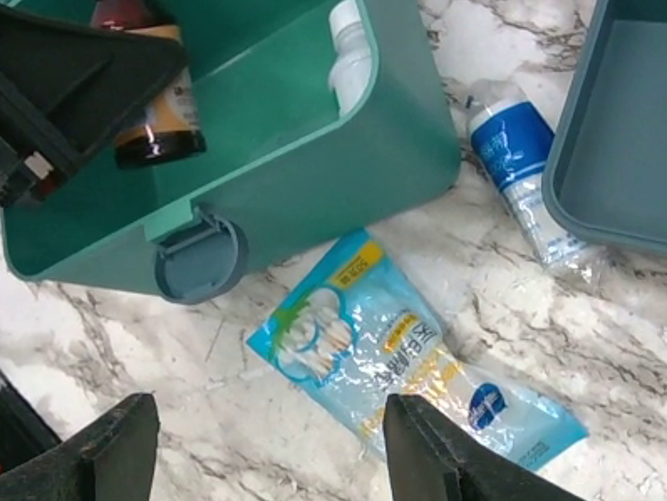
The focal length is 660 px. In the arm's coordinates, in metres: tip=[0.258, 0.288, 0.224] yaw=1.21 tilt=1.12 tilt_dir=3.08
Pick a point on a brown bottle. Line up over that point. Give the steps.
Brown bottle: pixel (166, 136)
Where the gripper would land: (487, 414)
Error right in the image: about -0.112 m
Error up in the image: about 0.127 m
Image right, in the arm's axes = (cos(yaw), sin(yaw)) = (cos(1.21), sin(1.21)) = (0.353, 0.936)
Image up, in the arm's axes = (-sin(yaw), cos(yaw)) = (-0.936, 0.353)
Move = error right * image right + error up * image up = -0.112 * (0.353, 0.936) + 0.127 * (-0.936, 0.353) = (-0.158, -0.060) m
New position = tip + move = (0.258, 0.288) + (-0.158, -0.060) = (0.100, 0.228) m
Distance to move = sqrt((-0.158)^2 + (-0.060)^2) = 0.169 m
Lined up before moving (within 0.02 m)? 0.169 >= 0.02, so no
